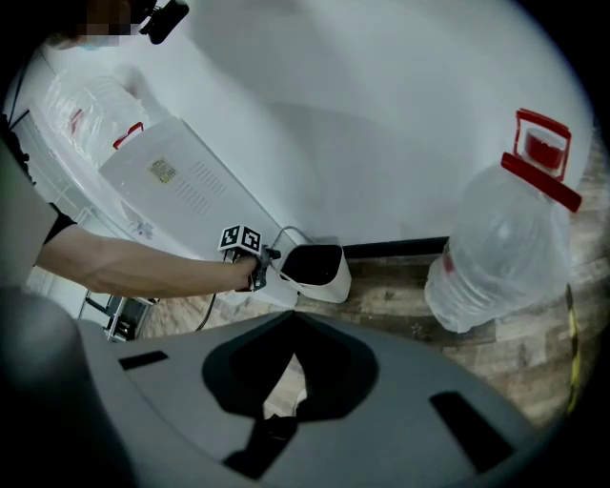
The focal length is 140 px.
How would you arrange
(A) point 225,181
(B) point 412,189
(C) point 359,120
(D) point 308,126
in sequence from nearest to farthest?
1. (C) point 359,120
2. (D) point 308,126
3. (B) point 412,189
4. (A) point 225,181

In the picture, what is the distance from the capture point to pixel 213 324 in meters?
0.846

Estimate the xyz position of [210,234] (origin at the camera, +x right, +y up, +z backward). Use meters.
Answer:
(-0.256, 0.020, -0.358)

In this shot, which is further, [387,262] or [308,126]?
[387,262]

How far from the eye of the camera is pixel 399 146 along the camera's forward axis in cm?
23.3

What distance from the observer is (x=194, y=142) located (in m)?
0.300

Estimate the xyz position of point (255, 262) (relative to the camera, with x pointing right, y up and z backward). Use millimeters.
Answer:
(-113, -49, -334)

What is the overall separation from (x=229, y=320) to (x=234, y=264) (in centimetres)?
74.2

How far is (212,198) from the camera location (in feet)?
1.187

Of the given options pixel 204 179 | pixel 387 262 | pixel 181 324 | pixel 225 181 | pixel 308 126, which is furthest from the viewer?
pixel 181 324

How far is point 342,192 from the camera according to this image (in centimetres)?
37.6

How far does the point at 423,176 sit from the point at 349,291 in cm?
46.3

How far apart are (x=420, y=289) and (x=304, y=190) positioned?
525mm

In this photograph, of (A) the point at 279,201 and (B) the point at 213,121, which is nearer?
(B) the point at 213,121

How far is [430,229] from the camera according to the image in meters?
0.380

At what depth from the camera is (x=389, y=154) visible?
0.256m

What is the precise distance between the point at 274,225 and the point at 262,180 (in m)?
0.201

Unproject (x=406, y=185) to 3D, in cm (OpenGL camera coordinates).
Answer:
(25.7, 14.2, -29.9)

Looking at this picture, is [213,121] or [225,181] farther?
[225,181]

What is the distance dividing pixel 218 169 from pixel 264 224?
0.245m

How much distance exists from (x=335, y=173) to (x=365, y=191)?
0.094 m

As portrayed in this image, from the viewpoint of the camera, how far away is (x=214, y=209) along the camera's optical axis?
1.217ft

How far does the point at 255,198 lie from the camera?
485 millimetres
